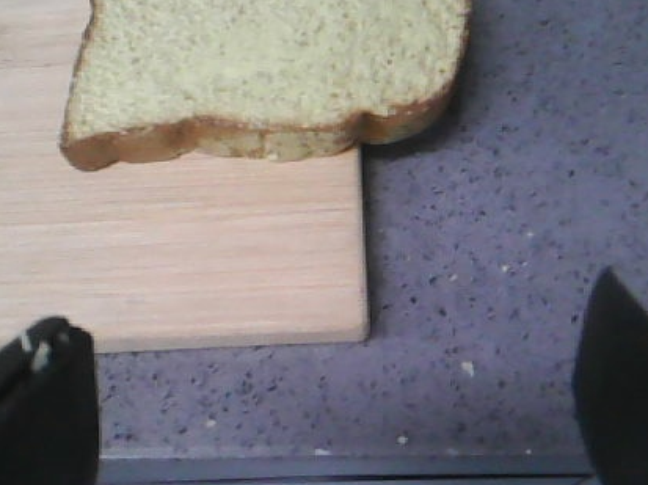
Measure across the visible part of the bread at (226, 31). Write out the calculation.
Actual size: about 13.9 cm
Endpoints: (84, 37), (466, 22)
Apparent size = sqrt((466 - 84)^2 + (37 - 22)^2) = 382 px
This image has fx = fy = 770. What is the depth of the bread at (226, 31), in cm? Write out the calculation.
Distance from the camera = focal length * actual size / apparent size = 770 * 13.9 / 382 = 28.0 cm
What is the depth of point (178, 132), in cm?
26.5
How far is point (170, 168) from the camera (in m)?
0.275
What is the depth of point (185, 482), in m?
0.252
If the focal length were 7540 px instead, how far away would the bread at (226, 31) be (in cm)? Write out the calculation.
Distance from the camera = focal length * actual size / apparent size = 7540 * 13.9 / 382 = 274.4 cm
